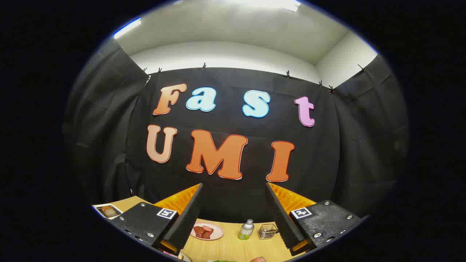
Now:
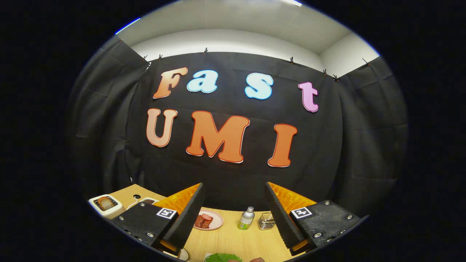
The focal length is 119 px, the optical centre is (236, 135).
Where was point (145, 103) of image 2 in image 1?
[145, 118]
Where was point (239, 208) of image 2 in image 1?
[238, 220]
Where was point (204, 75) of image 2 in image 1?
[202, 93]
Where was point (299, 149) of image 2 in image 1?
[297, 164]
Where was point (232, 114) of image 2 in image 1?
[231, 133]
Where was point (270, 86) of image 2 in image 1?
[267, 103]
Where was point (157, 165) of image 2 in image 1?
[157, 180]
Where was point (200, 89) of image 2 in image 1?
[198, 107]
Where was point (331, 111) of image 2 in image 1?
[327, 124]
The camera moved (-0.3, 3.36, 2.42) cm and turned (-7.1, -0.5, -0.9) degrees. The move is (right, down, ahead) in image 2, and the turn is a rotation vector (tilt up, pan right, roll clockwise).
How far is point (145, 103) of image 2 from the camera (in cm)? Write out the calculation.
Same point in image 1: (145, 118)
Lens distortion: too large to triangulate
Depth ~ 76.6 cm
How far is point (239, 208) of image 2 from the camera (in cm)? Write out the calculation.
Same point in image 1: (238, 220)
Lens distortion: too large to triangulate
Depth ~ 66.8 cm
